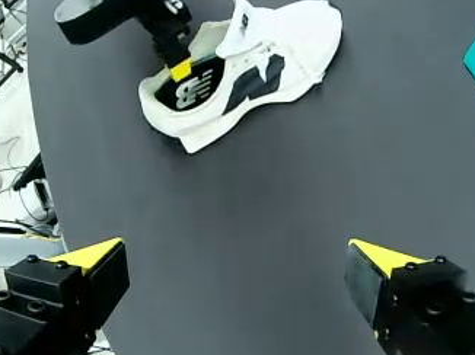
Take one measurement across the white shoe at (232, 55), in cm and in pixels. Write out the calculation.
Real span ≈ 13.9 cm
Opposite edges: (201, 26), (280, 102)
Span in the image = √((280 - 201)² + (102 - 26)²) = 110 px
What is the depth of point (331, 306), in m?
0.323
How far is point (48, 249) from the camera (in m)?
0.816
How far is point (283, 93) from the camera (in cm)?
39.1
